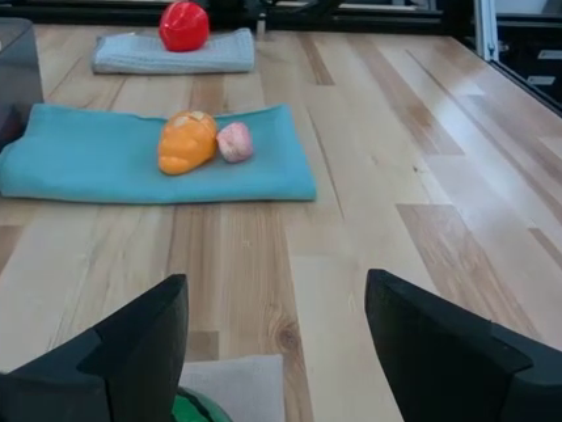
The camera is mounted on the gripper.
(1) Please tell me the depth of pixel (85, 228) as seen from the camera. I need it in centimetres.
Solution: 27.7 centimetres.
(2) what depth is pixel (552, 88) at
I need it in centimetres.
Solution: 80.2 centimetres.
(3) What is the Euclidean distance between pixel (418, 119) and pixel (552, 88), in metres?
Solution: 0.494 metres.
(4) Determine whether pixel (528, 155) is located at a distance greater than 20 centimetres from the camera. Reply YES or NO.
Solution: YES.
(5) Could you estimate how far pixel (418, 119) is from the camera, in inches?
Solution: 18.1 inches.
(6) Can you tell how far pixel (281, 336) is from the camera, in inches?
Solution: 9.1 inches.
